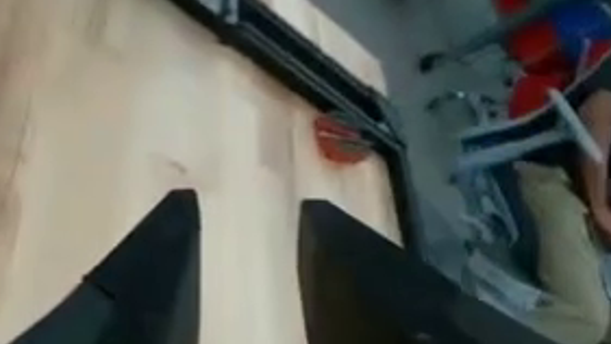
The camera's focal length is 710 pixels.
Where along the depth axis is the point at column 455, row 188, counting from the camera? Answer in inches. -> Close to 126 inches.
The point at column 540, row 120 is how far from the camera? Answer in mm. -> The camera is 2220 millimeters from the point at column 540, row 120.
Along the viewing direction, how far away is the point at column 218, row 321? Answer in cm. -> The depth is 50 centimeters.
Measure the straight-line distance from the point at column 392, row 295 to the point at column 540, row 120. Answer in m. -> Around 2.25 meters, point to point.
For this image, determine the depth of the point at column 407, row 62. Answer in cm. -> That's 347 centimeters.
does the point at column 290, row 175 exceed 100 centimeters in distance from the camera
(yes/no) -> no
